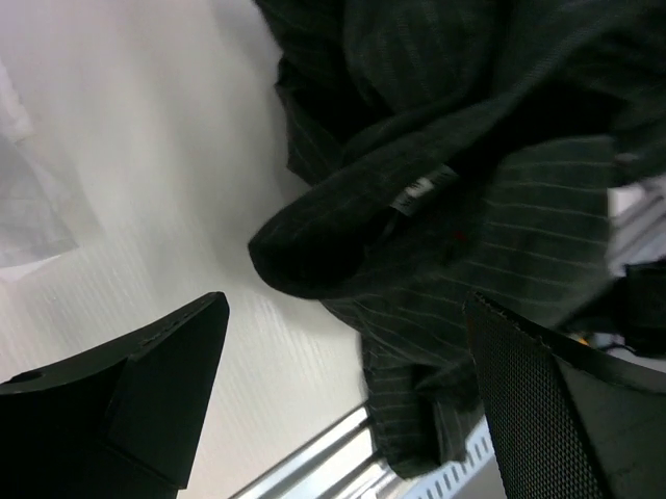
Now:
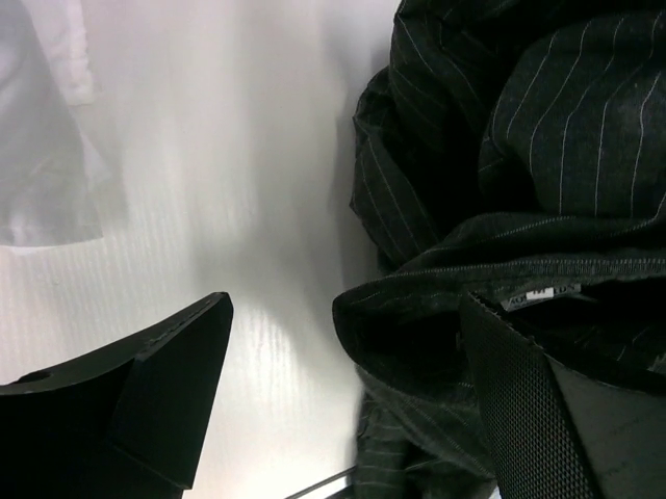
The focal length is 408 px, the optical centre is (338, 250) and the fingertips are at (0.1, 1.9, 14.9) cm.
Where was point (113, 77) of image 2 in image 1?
[46, 105]
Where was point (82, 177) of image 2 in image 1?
[43, 198]
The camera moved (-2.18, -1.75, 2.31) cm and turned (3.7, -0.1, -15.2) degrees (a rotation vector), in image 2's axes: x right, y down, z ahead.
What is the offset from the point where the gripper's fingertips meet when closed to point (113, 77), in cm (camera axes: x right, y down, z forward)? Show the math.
In image 1: (46, 105)
Lens distortion: small, but the point shifts too little to triangulate reliably
Depth ≈ 21.2 cm
Right of the camera ≈ -11.8 cm
Down from the camera ≈ -9.1 cm
Offset = (right, down, depth) - fingertips = (-11.8, -9.1, 21.2) - (0.1, 1.9, 14.9) = (-11.9, -11.0, 6.3) cm
Between the fingers? no
